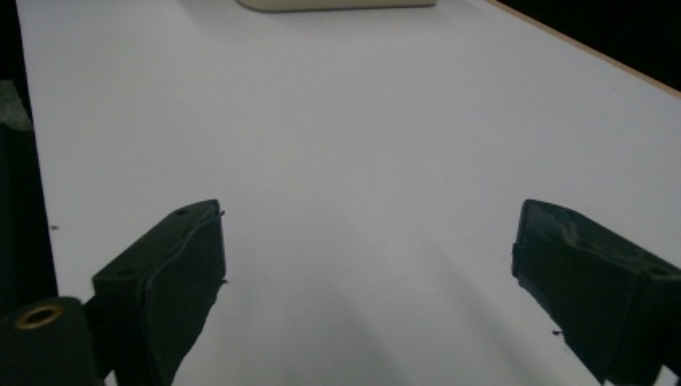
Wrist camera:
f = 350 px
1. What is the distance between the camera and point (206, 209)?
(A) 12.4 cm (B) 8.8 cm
B
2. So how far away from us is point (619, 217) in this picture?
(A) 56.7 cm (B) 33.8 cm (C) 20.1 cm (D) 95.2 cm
C
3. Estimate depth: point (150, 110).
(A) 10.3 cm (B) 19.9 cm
B
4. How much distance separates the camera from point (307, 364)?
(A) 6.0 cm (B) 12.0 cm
B
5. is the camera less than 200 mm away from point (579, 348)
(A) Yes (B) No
A
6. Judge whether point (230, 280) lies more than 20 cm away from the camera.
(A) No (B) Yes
A
